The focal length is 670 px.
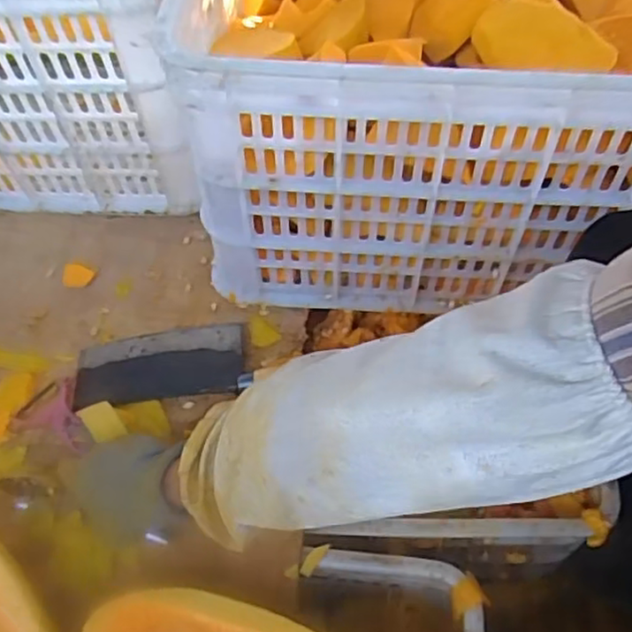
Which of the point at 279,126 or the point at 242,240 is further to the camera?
the point at 242,240

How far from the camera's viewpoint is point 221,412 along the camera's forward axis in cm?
47.6

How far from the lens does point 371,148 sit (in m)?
0.56

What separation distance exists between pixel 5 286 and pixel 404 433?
0.61 m

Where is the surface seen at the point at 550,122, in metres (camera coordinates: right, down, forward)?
(0.176, -0.142, 0.513)

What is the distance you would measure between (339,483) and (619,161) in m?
0.36

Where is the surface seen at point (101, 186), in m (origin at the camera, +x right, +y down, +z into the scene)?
(-0.257, -0.151, 0.819)

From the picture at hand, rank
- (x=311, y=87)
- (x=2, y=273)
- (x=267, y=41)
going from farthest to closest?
(x=2, y=273) > (x=267, y=41) > (x=311, y=87)

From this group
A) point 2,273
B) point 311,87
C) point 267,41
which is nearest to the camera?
point 311,87

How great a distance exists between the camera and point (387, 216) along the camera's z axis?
2.035 feet

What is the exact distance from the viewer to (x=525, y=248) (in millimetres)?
640

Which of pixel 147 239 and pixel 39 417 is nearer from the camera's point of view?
pixel 39 417

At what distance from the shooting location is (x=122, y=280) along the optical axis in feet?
2.51

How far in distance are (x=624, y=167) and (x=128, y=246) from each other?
1.757 ft

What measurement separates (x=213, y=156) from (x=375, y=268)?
0.663 feet

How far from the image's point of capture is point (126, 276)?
2.518 feet

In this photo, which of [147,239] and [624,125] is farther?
[147,239]

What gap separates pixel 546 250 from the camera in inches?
25.25

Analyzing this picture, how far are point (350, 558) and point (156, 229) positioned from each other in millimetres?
462

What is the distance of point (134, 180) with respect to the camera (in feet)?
2.66

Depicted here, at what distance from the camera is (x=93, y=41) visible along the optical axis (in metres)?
0.65

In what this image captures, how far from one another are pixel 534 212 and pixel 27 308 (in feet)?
1.81

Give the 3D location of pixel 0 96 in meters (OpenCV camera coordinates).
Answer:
(-0.322, -0.219, 0.706)
